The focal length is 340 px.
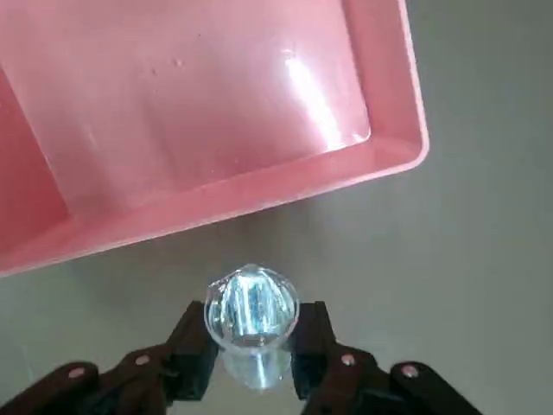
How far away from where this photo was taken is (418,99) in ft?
0.64

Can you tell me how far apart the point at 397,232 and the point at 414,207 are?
2.8 centimetres

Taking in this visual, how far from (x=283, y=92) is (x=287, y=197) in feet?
0.40

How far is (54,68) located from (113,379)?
0.992 feet

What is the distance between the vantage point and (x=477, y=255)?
0.33 meters

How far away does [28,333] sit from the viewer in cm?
36.9

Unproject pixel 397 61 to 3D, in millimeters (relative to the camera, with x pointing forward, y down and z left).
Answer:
(205, -92, -73)

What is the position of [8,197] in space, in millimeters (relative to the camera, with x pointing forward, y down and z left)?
(268, -11, 219)

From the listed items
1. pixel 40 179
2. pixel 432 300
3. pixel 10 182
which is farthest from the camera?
pixel 432 300

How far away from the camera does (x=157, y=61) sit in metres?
0.29

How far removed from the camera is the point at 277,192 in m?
0.23

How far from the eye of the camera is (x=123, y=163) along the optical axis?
1.026 ft

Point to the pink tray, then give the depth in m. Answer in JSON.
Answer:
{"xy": [207, 112], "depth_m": 0.298}

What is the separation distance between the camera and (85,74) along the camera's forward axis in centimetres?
29.1

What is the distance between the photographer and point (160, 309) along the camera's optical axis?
0.36 metres

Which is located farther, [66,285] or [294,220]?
[66,285]

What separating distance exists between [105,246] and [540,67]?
37.7cm

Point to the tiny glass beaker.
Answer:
(251, 316)

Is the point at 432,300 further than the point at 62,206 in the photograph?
Yes
